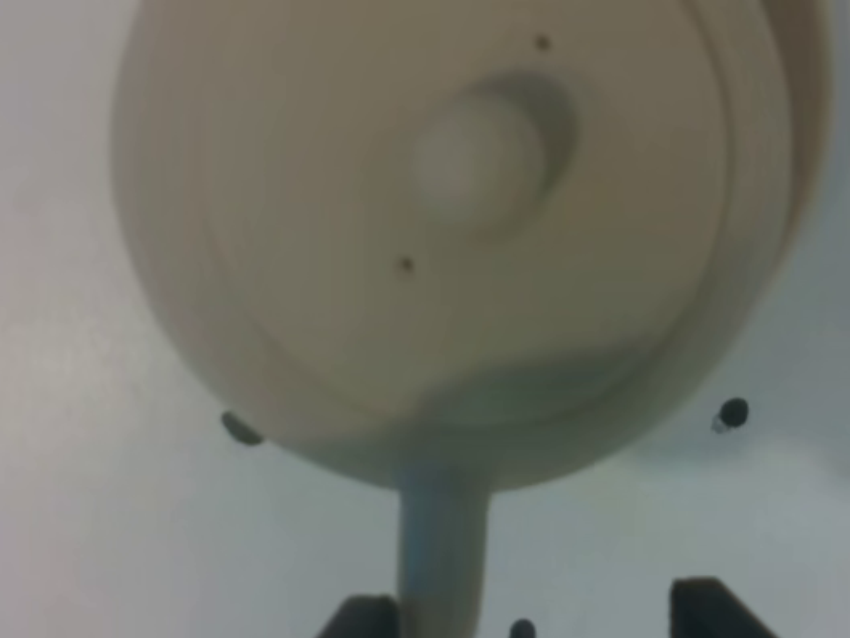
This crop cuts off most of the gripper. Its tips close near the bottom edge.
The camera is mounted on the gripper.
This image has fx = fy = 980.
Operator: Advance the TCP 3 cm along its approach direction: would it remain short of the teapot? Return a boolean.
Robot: True
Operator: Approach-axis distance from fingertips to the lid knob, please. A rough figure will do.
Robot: 6 cm.
